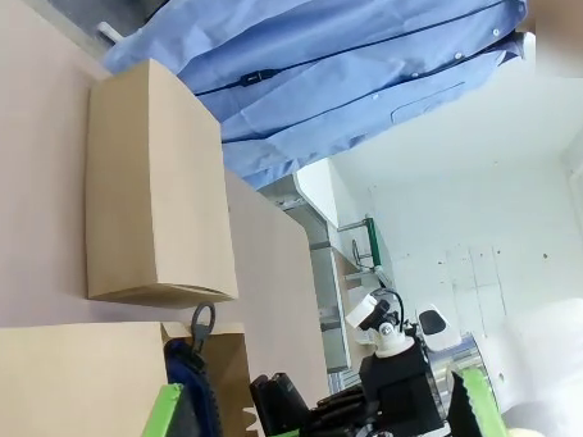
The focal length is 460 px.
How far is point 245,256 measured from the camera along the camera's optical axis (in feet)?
2.73

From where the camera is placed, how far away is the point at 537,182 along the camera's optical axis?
368.0 centimetres

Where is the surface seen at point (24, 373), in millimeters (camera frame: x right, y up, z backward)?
(-176, -97, -258)

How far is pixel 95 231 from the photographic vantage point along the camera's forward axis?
1.410 feet

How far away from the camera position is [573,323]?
14.78 inches

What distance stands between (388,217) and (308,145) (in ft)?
10.37

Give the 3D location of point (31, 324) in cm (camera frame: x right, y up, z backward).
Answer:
(-21.9, -8.4, -34.2)

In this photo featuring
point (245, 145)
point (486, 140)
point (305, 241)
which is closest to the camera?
point (245, 145)

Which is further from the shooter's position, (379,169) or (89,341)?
(379,169)

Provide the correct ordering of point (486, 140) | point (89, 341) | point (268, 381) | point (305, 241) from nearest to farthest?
point (89, 341)
point (268, 381)
point (305, 241)
point (486, 140)

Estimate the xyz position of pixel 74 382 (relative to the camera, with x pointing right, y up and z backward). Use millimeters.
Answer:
(-155, -113, -291)

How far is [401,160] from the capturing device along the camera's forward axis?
12.140 ft

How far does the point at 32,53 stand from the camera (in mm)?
399

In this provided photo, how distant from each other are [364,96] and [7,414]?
2.381ft

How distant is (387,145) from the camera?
3.49 metres

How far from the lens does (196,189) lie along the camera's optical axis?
50.0 centimetres

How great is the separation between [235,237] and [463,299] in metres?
3.19

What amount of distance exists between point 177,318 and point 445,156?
3.45 meters

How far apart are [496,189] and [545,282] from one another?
90.7 cm

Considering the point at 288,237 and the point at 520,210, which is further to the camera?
the point at 520,210

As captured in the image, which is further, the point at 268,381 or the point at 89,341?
the point at 268,381

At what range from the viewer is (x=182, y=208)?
0.46 m

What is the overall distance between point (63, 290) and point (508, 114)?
3.43m
